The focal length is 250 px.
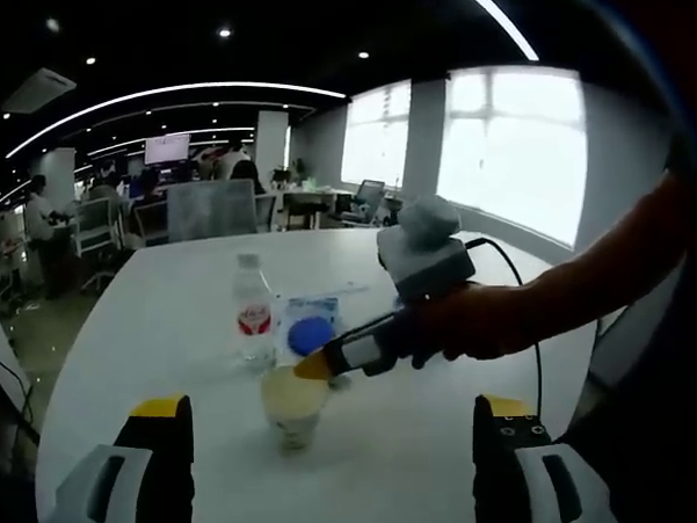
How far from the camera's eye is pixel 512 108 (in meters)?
1.657

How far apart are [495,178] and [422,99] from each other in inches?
59.36

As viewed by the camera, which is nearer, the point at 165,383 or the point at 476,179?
the point at 165,383

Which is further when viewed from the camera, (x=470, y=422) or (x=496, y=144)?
(x=496, y=144)

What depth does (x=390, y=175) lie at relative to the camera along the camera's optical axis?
3.491 m

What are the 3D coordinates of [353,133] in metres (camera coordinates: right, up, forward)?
(0.093, 2.430, 4.251)

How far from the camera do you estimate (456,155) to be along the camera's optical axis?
2432 mm

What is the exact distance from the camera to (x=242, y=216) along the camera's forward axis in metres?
1.166

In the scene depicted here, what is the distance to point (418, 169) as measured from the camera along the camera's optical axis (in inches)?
115.93

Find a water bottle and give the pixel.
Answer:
[253, 320]

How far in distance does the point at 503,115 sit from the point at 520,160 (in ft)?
1.691

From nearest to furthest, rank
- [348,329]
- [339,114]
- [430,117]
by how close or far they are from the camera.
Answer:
[348,329] → [430,117] → [339,114]

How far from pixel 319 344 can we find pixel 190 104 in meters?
5.792

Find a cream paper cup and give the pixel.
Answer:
(289, 407)

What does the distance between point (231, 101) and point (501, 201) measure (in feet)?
17.299

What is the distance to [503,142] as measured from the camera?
1.856m

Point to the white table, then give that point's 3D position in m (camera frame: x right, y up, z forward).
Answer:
(159, 314), at (-0.423, -0.108, 0.424)

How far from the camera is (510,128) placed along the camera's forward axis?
174.0 cm

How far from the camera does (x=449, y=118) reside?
239.0cm

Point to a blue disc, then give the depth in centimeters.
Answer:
[311, 333], 40.7 centimeters

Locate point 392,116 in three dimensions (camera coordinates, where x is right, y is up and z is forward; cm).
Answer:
(66.9, 222.7, 326.5)
